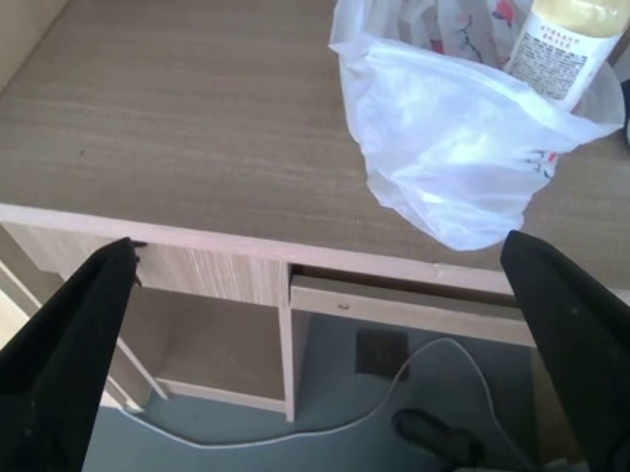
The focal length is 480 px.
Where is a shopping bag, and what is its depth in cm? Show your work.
Position in the image: (477, 132)
Endpoints: (348, 125), (621, 125)
Size in the image = 621 - 348 = 273 px
Actual size ~ 19.4 cm
Distance from the camera = focal length * actual size / size in the image = 480 * 19.4 / 273 = 34.1 cm
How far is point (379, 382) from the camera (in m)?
1.02
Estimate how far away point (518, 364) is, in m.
1.03
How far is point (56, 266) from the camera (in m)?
0.53
